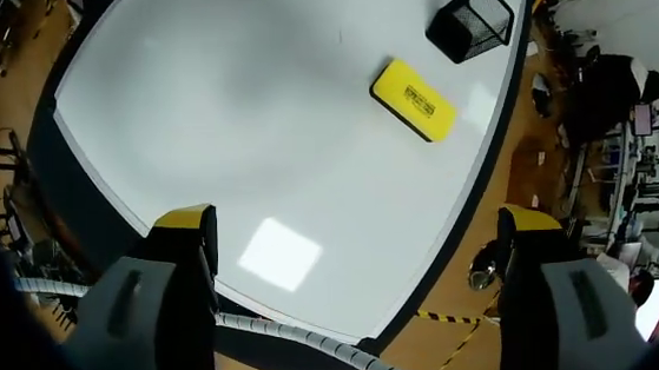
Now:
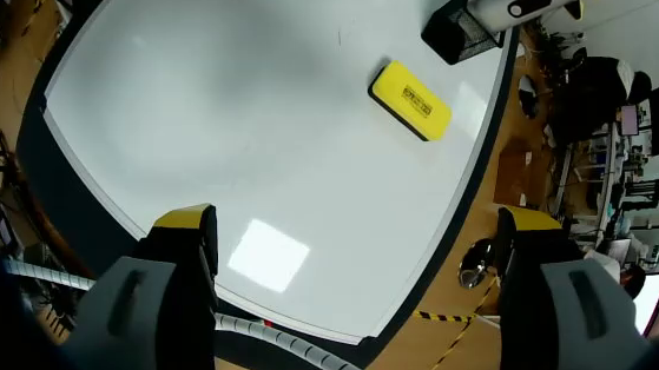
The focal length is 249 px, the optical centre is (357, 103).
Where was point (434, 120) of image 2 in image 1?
[437, 120]
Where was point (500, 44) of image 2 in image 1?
[506, 41]
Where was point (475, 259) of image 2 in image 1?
[486, 261]
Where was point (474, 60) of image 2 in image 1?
[480, 58]
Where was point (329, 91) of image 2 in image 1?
[333, 90]
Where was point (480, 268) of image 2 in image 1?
[490, 269]
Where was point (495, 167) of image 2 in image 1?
[508, 168]
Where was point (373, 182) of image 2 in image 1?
[376, 181]
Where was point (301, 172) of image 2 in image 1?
[304, 170]
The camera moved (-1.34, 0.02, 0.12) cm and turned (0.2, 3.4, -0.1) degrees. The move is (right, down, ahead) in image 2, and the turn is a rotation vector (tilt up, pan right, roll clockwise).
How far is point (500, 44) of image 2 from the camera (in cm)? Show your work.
In image 1: (506, 41)
Lens distortion: too large to triangulate
Depth: about 27.7 cm
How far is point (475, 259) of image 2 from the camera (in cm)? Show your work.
In image 1: (486, 261)
Lens distortion: too large to triangulate
Depth: about 123.3 cm
